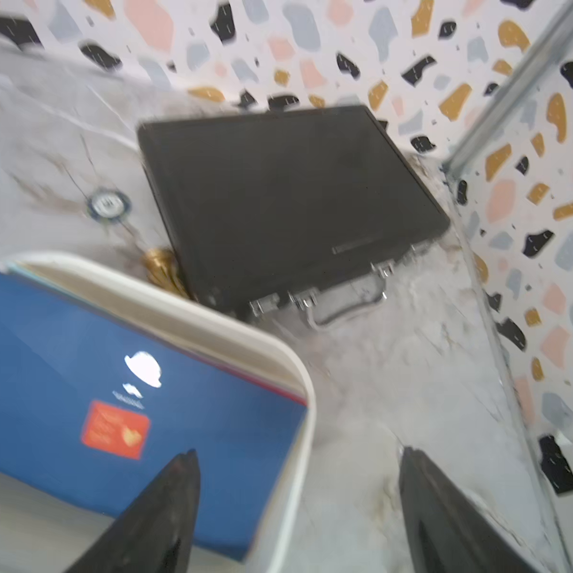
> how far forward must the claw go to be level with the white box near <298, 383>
12.4cm along the approach axis.
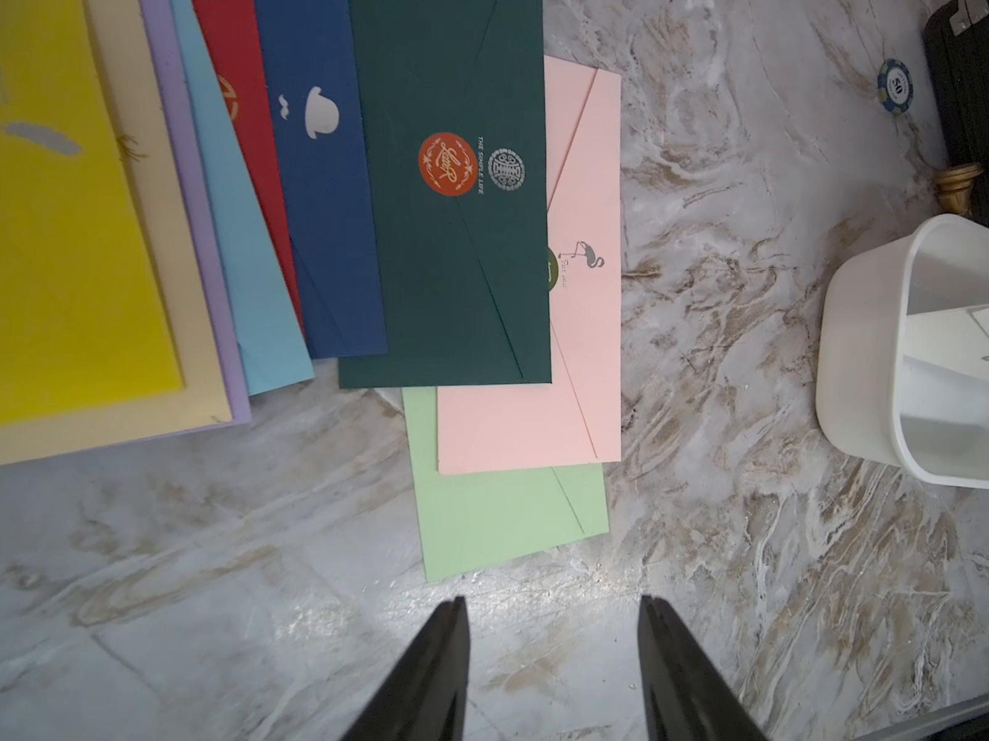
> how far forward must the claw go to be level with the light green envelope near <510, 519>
11.7cm along the approach axis.
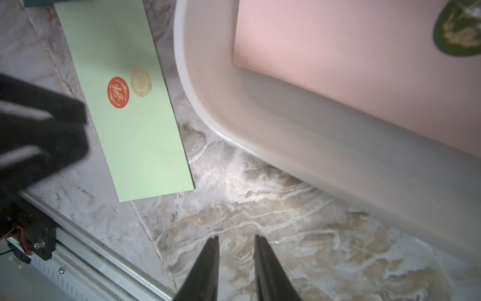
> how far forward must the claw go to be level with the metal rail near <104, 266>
8.3cm along the approach axis.
